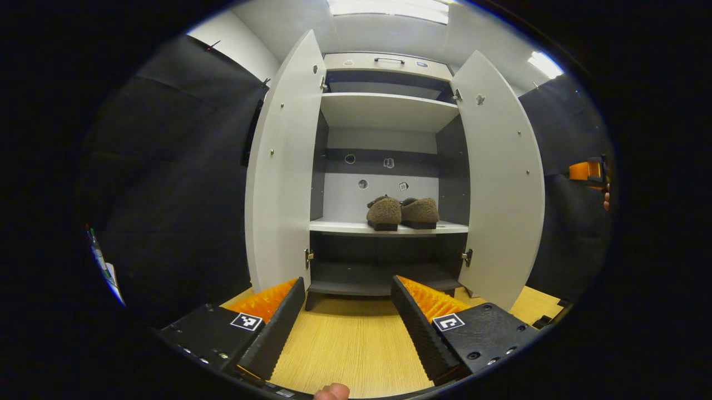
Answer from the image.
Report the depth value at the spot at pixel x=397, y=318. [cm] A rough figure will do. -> 40
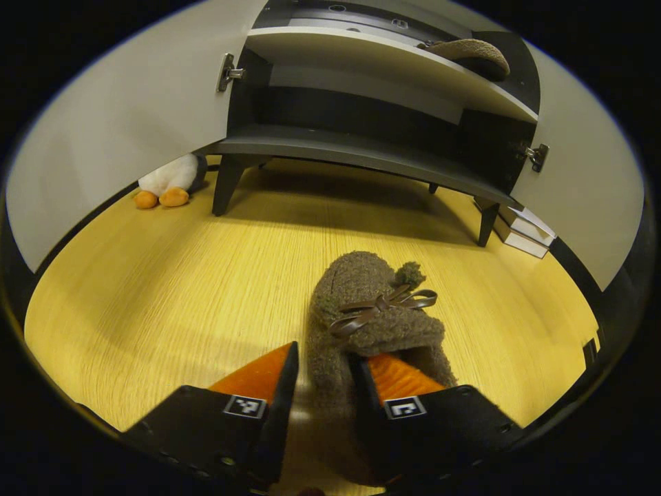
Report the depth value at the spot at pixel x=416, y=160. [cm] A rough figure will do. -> 27
